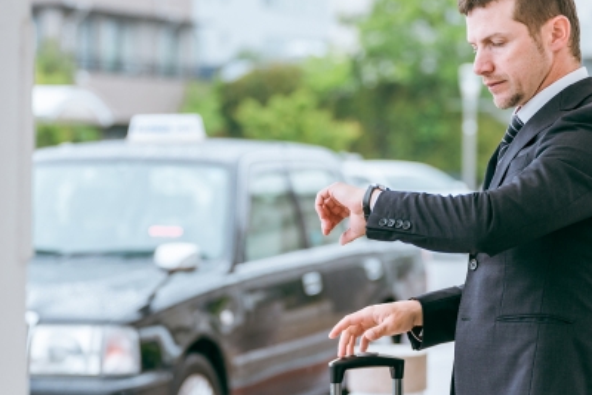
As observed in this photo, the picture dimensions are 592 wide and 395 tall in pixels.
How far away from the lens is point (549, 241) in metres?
2.61

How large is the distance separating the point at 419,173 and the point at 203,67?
36355mm

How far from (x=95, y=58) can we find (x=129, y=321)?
45.0m

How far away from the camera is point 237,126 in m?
54.6

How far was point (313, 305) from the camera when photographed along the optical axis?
24.7ft

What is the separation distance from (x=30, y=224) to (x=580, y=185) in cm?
103

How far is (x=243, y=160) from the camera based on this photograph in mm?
7399

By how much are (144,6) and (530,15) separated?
50330mm

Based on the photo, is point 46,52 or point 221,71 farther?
point 221,71

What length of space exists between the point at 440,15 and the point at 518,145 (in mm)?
50344

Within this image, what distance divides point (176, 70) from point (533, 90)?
52732 mm

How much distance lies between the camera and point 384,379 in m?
5.04

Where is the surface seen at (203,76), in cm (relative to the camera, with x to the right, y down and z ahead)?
(-410, -538, 5890)

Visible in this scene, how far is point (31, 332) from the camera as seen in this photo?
236 inches

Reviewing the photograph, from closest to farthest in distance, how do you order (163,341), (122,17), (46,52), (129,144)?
(163,341), (129,144), (46,52), (122,17)

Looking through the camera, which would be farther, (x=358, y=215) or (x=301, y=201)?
(x=301, y=201)

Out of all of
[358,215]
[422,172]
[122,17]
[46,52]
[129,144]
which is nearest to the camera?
[358,215]

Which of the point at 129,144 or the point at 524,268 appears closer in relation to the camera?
the point at 524,268

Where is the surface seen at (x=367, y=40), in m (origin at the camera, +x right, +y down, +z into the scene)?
(2.84, -6.22, 52.85)

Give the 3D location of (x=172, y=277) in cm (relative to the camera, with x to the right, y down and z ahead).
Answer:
(-61, 39, 654)

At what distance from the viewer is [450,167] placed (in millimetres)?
53922

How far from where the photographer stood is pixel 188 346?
629 cm

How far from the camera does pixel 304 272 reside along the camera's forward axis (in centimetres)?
747
